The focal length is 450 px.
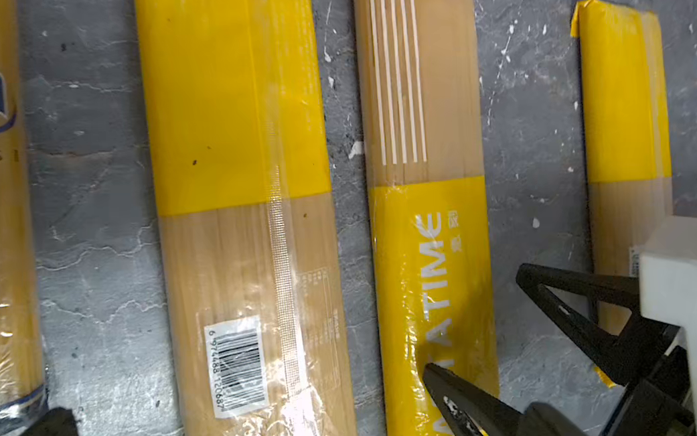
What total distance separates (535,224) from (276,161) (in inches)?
8.64

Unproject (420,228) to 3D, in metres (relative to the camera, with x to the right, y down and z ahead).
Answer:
(0.037, 0.004, 0.249)

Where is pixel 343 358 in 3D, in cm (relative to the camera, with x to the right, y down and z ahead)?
(-0.4, 6.4, 22.9)

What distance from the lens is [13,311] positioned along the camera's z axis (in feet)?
0.49

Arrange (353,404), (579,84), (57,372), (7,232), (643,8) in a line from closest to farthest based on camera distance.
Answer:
(7,232)
(57,372)
(353,404)
(579,84)
(643,8)

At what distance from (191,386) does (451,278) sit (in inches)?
5.65

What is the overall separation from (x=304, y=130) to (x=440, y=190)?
0.284 feet

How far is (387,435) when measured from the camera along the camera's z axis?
26.4 centimetres

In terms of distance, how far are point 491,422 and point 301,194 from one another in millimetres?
125

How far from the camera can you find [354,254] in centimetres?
25.8

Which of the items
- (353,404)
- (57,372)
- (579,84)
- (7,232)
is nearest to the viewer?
(7,232)

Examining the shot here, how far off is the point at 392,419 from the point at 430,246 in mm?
92

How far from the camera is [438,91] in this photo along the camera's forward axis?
0.25m

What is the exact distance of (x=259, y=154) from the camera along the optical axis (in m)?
0.20

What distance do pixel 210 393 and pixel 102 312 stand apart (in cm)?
5.7

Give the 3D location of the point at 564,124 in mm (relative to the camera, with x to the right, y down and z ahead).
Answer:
(162, -68, 357)

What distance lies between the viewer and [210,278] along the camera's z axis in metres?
0.19

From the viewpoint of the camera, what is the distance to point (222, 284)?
0.19 meters

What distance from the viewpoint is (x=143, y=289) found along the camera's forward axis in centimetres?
19.7

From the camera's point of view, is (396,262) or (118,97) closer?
(118,97)

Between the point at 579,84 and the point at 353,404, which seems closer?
the point at 353,404

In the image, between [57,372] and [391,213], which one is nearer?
[57,372]

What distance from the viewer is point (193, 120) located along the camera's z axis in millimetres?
184
